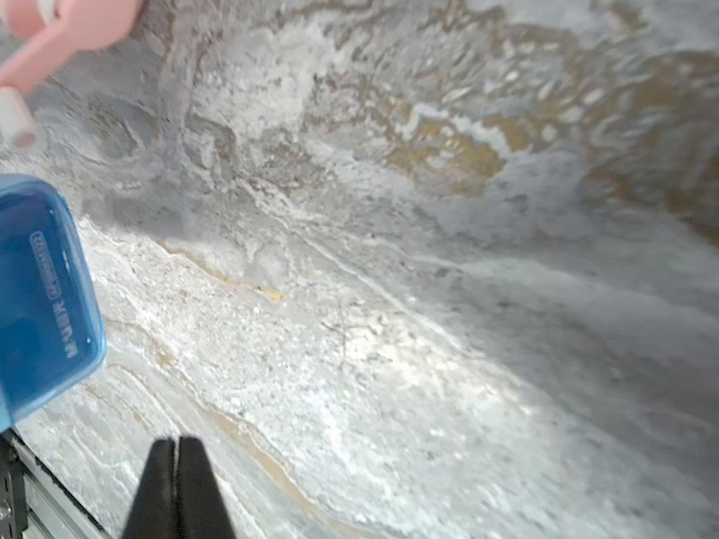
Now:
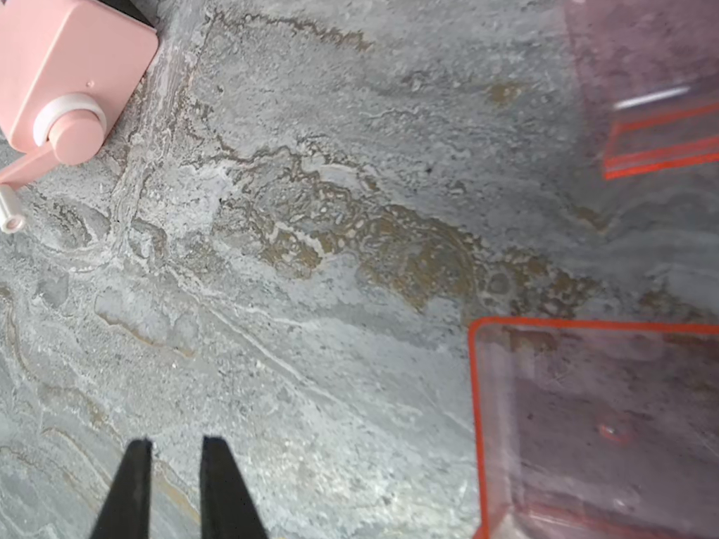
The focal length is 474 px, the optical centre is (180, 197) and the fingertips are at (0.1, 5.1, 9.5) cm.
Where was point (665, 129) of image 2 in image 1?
out of view
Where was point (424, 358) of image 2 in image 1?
out of view
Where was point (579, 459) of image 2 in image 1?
out of view
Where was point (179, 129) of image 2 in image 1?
out of view
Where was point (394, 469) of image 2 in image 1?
[641, 503]
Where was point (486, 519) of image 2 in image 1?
out of view
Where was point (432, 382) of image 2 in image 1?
out of view
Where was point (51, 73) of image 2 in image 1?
out of view
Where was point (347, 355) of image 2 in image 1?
[552, 320]
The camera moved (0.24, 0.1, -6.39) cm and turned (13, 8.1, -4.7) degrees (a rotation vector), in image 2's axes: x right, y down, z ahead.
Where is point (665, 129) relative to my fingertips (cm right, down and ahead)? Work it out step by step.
Match in image 1: out of view, so can't triangulate
Estimated depth ≈ 11.6 cm
Right of the camera ≈ 11.9 cm
Down from the camera ≈ -1.5 cm
From the fingertips = (right, down, depth) − fingertips = (11.9, -1.5, 11.6) − (0.1, 5.1, 9.5) = (11.8, -6.6, 2.1) cm
Would closing now pinch that exact spot? no
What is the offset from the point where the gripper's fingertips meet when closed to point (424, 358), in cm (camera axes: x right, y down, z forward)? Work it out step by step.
Match in image 1: out of view, so can't triangulate
Estimated depth ≈ 14.7 cm
Right of the camera ≈ 7.6 cm
Down from the camera ≈ 4.7 cm
From the fingertips = (right, down, depth) − fingertips = (7.6, 4.7, 14.7) − (0.1, 5.1, 9.5) = (7.5, -0.4, 5.2) cm
Would closing now pinch that exact spot? no
